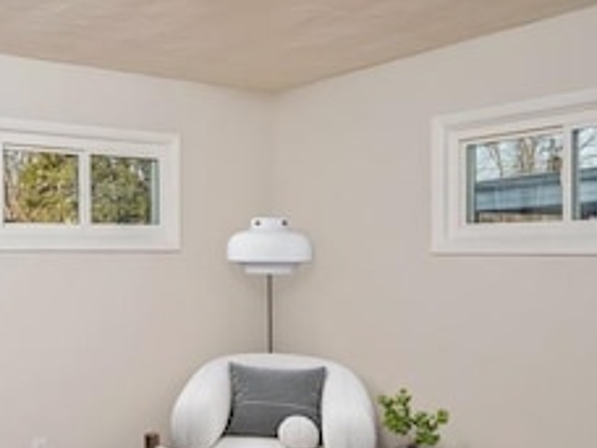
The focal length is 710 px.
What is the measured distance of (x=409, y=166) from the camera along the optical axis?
4064mm

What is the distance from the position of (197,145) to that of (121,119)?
55 centimetres

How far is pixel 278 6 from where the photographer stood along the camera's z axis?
3076 mm

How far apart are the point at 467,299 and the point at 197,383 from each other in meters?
1.41

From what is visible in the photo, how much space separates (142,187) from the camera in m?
4.19

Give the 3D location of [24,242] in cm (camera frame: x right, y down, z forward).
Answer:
(-146, 10, 356)

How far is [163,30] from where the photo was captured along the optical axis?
325cm

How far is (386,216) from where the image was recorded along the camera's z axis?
4159 mm

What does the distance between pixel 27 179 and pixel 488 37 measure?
2408 mm

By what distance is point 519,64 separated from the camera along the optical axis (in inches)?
146

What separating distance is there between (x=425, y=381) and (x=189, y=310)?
4.39 feet

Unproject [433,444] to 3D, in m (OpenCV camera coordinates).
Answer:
(0.58, 1.04, 3.61)

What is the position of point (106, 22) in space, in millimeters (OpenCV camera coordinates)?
(-861, -902, 3070)

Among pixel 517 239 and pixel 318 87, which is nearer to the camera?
pixel 517 239

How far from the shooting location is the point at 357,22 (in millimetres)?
3383

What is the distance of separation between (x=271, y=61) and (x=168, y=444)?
7.16 ft

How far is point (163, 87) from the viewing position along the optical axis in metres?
4.20

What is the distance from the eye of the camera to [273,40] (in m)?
3.56

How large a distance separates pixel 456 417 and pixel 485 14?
193 cm

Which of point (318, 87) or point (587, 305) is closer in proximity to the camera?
point (587, 305)
